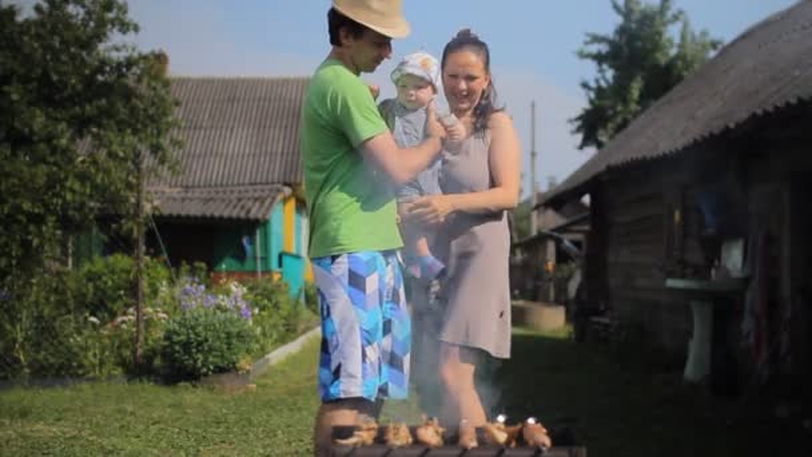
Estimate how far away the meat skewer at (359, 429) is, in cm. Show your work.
Edge pixels: (339, 425), (378, 425)
Real span: about 11.5 cm
Apparent span = 378 - 339 = 39 px
Focal length: about 920 px
Distance = focal length * real span / apparent span = 920 * 11.5 / 39 = 271.3 cm
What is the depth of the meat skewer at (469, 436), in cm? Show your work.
Edge pixels: (467, 419), (467, 449)
Real span: about 8.8 cm
Apparent span = 449 - 419 = 30 px
Distance = focal length * real span / apparent span = 920 * 8.8 / 30 = 269.9 cm
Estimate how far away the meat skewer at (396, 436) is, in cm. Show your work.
Edge pixels: (383, 438), (412, 438)
Real span: about 8.6 cm
Apparent span = 412 - 383 = 29 px
Distance = focal length * real span / apparent span = 920 * 8.6 / 29 = 272.8 cm
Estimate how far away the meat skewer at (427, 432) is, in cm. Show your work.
Edge pixels: (414, 432), (444, 432)
Real span: about 8.6 cm
Apparent span = 444 - 414 = 30 px
Distance = focal length * real span / apparent span = 920 * 8.6 / 30 = 263.7 cm
